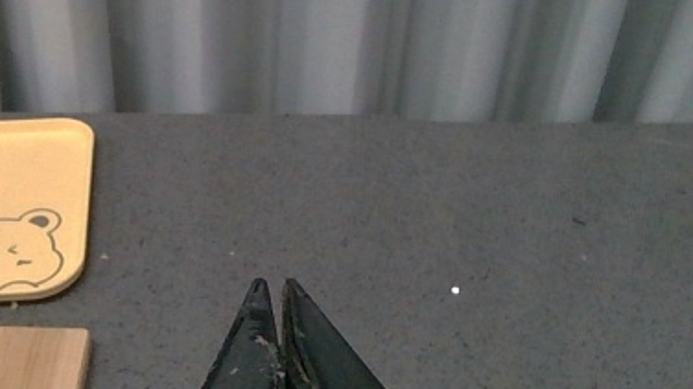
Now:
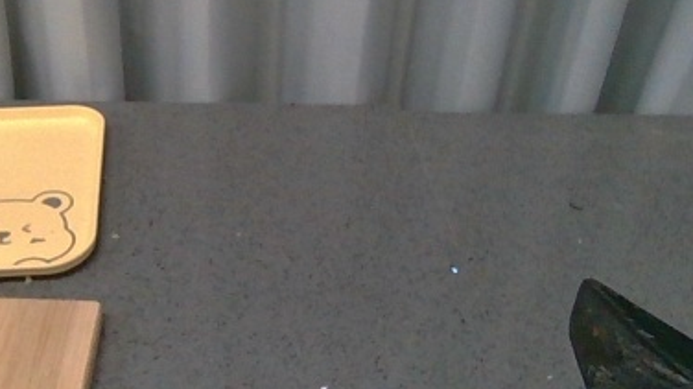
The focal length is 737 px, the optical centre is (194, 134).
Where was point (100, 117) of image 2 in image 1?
[89, 129]
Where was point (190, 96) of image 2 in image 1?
[182, 107]
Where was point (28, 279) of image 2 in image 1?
[14, 304]
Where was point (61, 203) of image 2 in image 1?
[49, 222]
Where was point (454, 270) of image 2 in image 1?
[455, 290]
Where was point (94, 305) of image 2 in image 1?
[82, 332]
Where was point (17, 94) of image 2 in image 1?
[4, 106]
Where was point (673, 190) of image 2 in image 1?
[678, 203]
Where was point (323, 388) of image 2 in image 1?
out of view
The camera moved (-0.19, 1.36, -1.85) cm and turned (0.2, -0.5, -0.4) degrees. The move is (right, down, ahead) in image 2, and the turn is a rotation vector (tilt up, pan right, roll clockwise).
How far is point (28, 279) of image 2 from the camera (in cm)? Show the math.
Same point in image 1: (14, 304)
Lens distortion: small
Without the rotation = (14, 304) rotated by (-0.2, 0.5, 0.4) degrees = (19, 305)
Disparity in y = 305 − 279 = 26 px
Pixels from centre = 305 − 134 = 171 px
Depth = (focal length × move down − pixels from centre × move ahead) ÷ disparity = (737 × 1.36 − 171 × (-1.85)) ÷ 26 = (1002.32 − (-316.35)) ÷ 26 = 1318.67 ÷ 26 = 50.7 cm
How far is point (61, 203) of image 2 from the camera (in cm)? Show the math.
Same point in image 1: (49, 222)
Lens distortion: small
Without the rotation = (49, 222) rotated by (-0.2, 0.5, 0.4) degrees = (55, 223)
Disparity in y = 223 − 203 = 20 px
Pixels from centre = 223 − 134 = 89 px
Depth = (focal length × move down − pixels from centre × move ahead) ÷ disparity = (737 × 1.36 − 89 × (-1.85)) ÷ 20 = (1002.32 − (-164.65)) ÷ 20 = 1166.97 ÷ 20 = 58.3 cm
